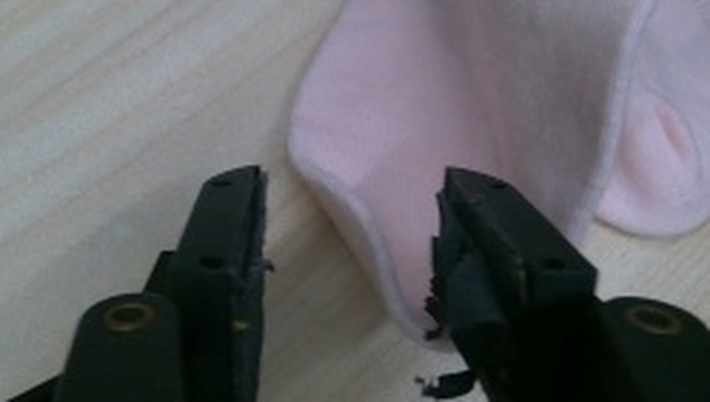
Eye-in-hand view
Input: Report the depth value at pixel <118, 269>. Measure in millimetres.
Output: The z-distance from the camera to pixel <118, 269> is 120 mm.
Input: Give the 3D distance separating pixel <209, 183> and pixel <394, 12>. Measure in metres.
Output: Pixel <209, 183> and pixel <394, 12> sit about 0.063 m from each other.
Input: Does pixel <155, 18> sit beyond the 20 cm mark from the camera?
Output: no
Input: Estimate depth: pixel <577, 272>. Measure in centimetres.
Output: From the lens, pixel <577, 272> is about 7.1 cm away.
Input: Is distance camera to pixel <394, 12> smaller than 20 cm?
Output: yes
